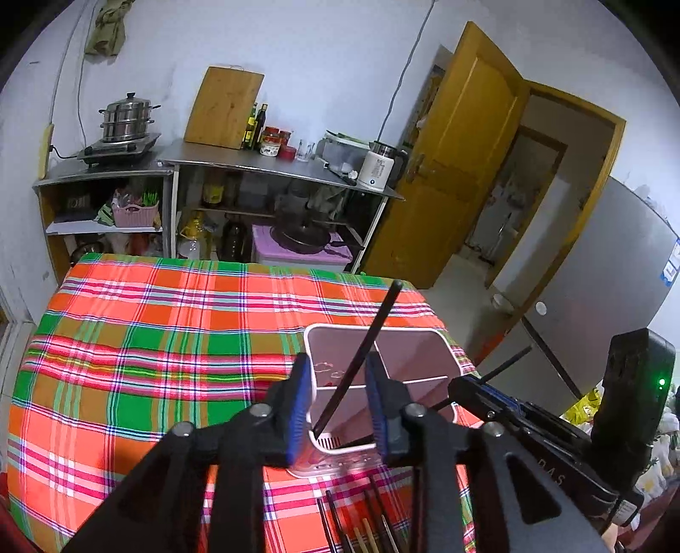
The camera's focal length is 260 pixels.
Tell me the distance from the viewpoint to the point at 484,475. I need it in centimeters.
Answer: 4.9 cm
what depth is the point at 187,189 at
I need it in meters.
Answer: 1.115 m
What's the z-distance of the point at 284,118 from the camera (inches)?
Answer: 46.8 in
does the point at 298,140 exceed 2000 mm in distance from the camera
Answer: no
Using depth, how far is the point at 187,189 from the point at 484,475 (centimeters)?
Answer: 145.3 cm
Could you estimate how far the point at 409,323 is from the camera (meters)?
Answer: 0.488 m
